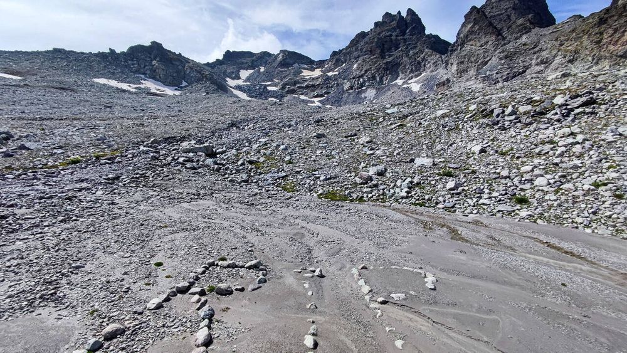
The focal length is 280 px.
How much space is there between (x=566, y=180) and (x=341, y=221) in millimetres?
13723

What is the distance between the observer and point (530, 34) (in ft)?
255

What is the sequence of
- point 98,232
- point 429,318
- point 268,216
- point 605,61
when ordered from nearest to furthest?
point 429,318
point 98,232
point 268,216
point 605,61

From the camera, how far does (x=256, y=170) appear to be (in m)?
25.6

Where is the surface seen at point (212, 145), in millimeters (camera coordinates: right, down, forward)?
(-11529, -3592, 31516)

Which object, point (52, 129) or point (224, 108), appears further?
point (224, 108)

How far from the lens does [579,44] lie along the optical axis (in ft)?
191

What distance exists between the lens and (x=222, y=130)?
3881 cm

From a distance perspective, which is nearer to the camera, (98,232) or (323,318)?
(323,318)

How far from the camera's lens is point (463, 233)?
14.4 m

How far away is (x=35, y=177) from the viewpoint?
18609 mm

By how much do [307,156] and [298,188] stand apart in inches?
245

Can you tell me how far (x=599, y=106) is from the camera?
879 inches

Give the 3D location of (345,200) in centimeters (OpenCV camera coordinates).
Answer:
(232, 176, 1980)

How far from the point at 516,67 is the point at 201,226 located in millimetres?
85218

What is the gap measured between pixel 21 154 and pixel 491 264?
33238mm

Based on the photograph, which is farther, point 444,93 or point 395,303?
point 444,93

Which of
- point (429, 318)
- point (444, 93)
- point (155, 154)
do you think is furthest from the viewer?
point (444, 93)

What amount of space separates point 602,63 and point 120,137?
258ft

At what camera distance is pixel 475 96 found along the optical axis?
33656 mm

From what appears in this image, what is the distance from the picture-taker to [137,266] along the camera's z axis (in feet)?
33.2

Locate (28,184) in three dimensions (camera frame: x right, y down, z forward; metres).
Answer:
(-17.95, 0.47, 17.33)

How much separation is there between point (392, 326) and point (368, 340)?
898 mm
